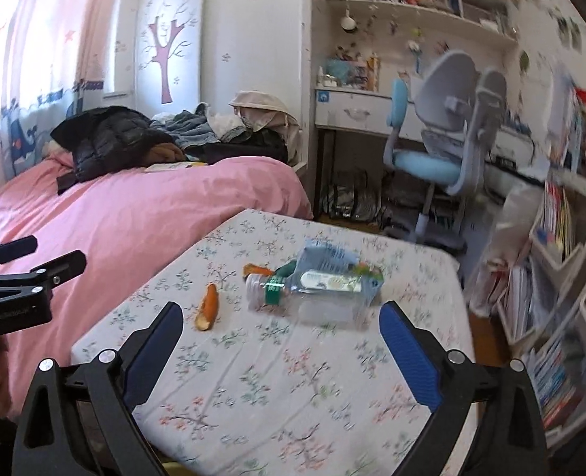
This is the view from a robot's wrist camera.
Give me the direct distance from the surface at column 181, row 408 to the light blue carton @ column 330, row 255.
around 26.3 centimeters
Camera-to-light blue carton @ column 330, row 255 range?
around 33.7 centimeters
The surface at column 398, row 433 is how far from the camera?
around 17.3 centimeters
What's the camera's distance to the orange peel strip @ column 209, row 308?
around 30.4 centimeters
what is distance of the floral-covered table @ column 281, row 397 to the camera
around 21.8 centimeters
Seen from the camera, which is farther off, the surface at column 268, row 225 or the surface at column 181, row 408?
the surface at column 268, row 225
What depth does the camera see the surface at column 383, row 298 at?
around 35.6 centimeters
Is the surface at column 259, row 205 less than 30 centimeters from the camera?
no
